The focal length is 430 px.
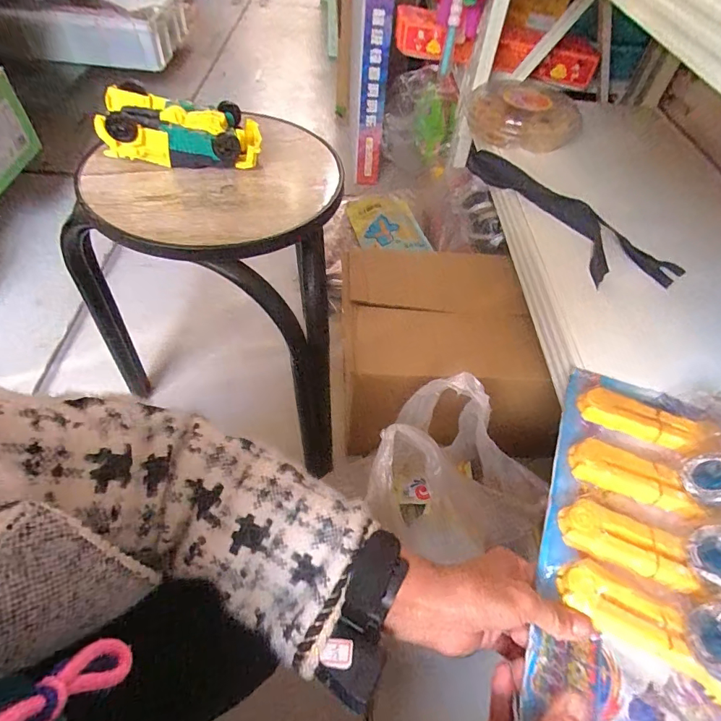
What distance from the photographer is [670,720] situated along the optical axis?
279 millimetres

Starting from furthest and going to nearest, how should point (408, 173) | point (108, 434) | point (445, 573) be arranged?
point (408, 173), point (445, 573), point (108, 434)

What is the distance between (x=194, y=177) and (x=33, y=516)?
37.8cm

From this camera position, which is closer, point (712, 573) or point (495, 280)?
point (712, 573)

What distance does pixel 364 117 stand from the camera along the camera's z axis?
111.5cm

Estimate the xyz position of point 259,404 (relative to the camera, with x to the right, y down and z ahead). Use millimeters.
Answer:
(-204, 89, 878)

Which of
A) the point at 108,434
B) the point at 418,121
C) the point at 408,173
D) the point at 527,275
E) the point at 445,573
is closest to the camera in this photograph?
the point at 108,434

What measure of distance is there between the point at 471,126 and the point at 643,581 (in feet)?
2.377

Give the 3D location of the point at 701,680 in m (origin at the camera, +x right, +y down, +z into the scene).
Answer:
(0.233, 0.218, 0.291)

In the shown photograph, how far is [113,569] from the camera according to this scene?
245 millimetres

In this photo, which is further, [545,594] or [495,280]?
[495,280]

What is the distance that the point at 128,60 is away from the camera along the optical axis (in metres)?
1.350

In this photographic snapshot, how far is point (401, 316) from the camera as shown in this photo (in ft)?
2.118

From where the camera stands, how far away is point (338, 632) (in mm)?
274

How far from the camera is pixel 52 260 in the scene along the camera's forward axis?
947 mm

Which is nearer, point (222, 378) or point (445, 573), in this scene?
point (445, 573)

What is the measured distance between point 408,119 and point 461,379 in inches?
37.87

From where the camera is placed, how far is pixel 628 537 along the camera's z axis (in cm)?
33.7

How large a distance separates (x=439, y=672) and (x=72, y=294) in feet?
3.282

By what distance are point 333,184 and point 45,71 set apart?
158.2 cm

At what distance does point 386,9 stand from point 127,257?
0.784 metres

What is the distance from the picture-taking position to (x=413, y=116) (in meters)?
1.101

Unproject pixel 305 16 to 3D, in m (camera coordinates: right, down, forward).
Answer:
(-0.271, -1.707, 2.159)
